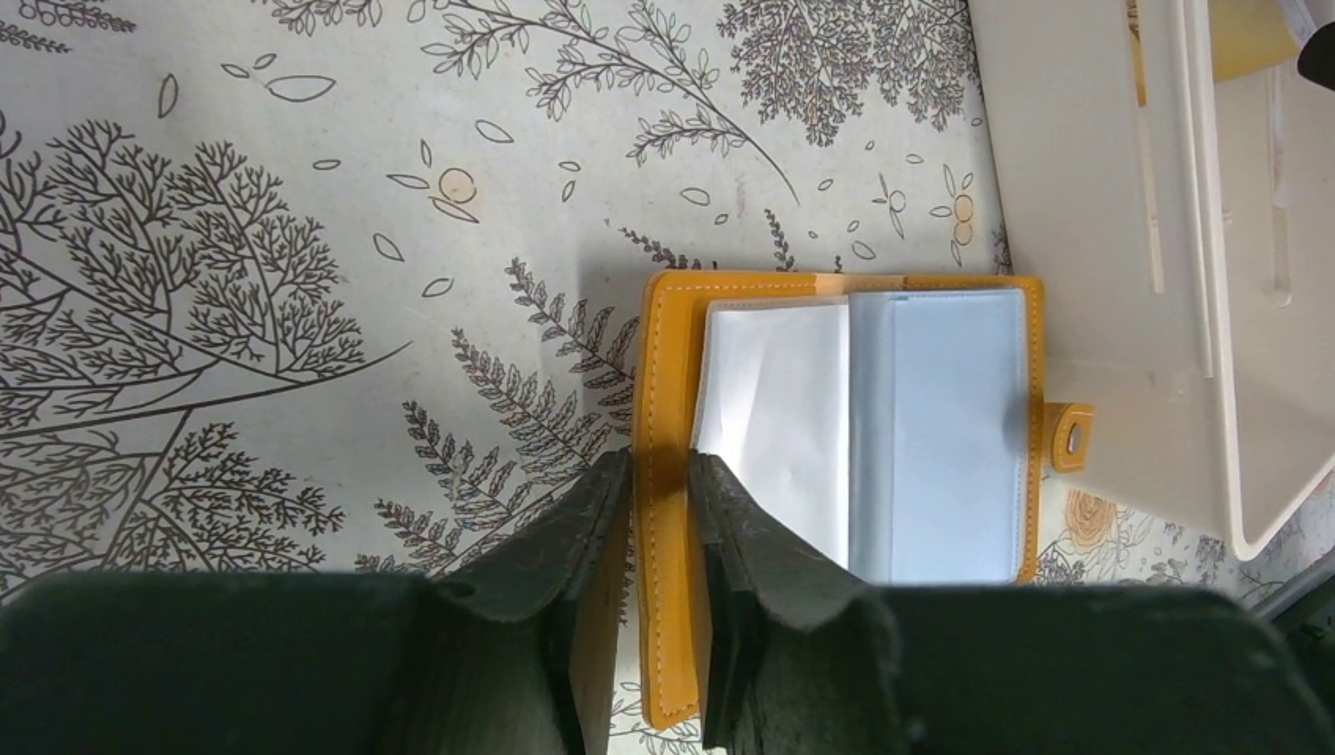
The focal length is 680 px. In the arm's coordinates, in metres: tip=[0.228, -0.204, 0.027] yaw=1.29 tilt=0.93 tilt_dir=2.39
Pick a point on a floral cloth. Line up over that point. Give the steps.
Floral cloth: pixel (355, 200)
Going straight down, the gripper lands at: (659, 469)
Gap right in the image ≈ -0.059 m
Gap up in the image ≈ 0.056 m
Image right, in the arm's axes = (cos(yaw), sin(yaw)) = (cos(1.29), sin(1.29)) = (0.277, 0.961)
Image up, in the arm's axes = (-sin(yaw), cos(yaw)) = (-0.961, 0.277)
Move = gap right * image right + gap up * image up = -0.059 * (0.277, 0.961) + 0.056 * (-0.961, 0.277) = (-0.070, -0.041) m
Target = tip + move = (0.228, -0.204) + (-0.070, -0.041) = (0.158, -0.245) m
Length of the move = sqrt((-0.070)^2 + (-0.041)^2) = 0.081 m
Lined up before moving (within 0.02 m)? 0.081 >= 0.02, so no
